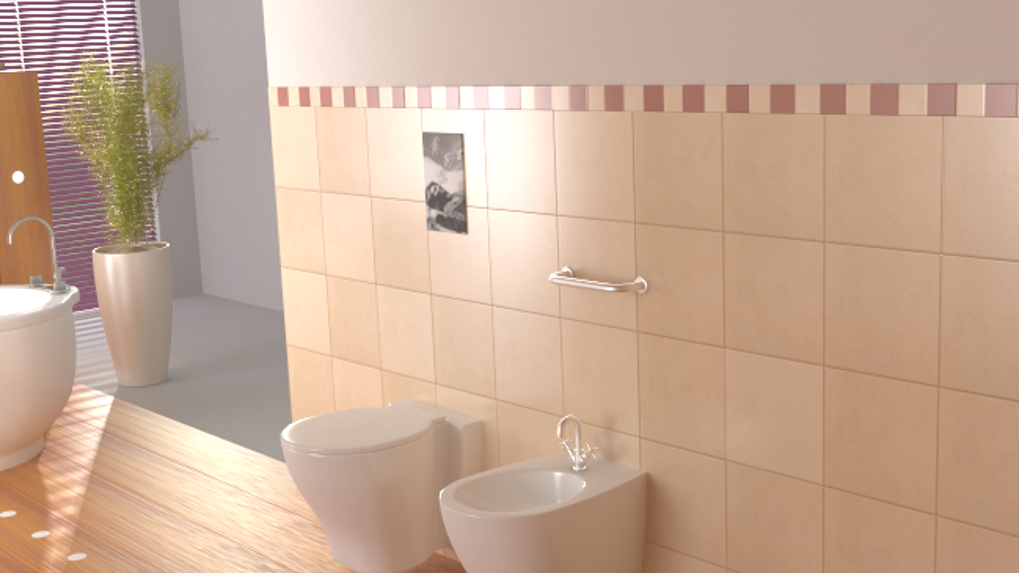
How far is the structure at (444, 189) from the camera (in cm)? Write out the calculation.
Opposite edges: (442, 132), (447, 232)
Physical size: about 27.7 cm
Apparent size = sqrt((447 - 442)^2 + (232 - 132)^2) = 100 px
Focal length: about 1390 px
Depth = focal length * physical size / apparent size = 1390 * 27.7 / 100 = 385.0 cm
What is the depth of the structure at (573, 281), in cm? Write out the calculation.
Opposite edges: (551, 274), (647, 287)
Physical size: about 23.9 cm
Apparent size = sqrt((647 - 551)^2 + (287 - 274)^2) = 97 px
Depth = focal length * physical size / apparent size = 1390 * 23.9 / 97 = 342.5 cm
